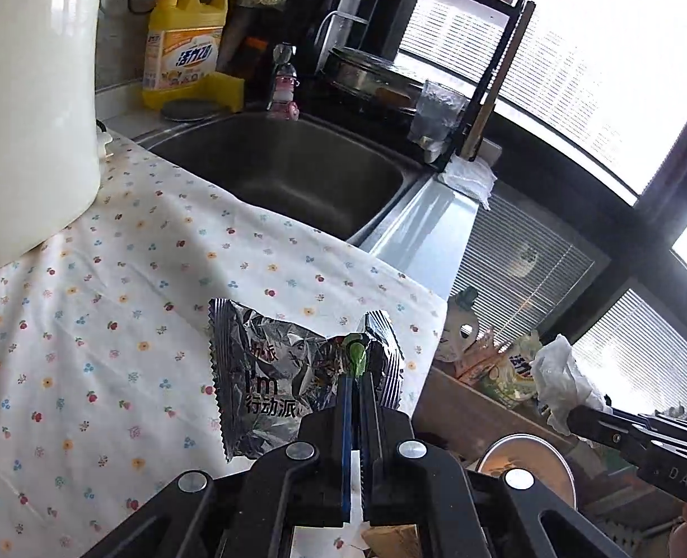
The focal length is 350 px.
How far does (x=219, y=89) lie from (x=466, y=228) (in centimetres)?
46.4

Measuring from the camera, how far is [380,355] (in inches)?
4.85

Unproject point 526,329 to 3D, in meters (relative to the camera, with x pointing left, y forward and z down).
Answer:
(-0.541, 0.912, 0.146)

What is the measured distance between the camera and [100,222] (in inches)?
10.49

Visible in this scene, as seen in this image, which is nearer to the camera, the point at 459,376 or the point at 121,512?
the point at 121,512

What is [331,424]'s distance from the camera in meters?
0.083

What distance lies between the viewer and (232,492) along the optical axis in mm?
63

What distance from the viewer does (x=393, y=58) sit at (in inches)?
27.75

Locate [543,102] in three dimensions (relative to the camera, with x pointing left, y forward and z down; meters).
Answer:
(-0.450, 0.610, -0.408)

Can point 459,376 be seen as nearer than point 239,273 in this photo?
No

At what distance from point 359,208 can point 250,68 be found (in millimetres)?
369

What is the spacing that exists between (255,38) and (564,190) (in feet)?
2.461

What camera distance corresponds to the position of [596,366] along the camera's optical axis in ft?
2.763

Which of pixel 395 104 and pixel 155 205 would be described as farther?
pixel 395 104

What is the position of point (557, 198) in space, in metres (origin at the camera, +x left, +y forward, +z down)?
(-0.502, 0.683, -0.197)

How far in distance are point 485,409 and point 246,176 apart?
94.8 cm

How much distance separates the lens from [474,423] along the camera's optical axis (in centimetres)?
103.4

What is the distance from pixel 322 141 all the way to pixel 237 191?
175 mm

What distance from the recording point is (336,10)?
53.2cm

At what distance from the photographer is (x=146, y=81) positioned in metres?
0.426

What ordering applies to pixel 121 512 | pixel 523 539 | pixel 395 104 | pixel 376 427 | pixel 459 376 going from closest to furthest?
pixel 523 539 < pixel 376 427 < pixel 121 512 < pixel 395 104 < pixel 459 376

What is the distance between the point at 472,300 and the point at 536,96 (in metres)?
0.545

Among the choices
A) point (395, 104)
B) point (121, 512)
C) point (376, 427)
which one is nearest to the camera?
point (376, 427)
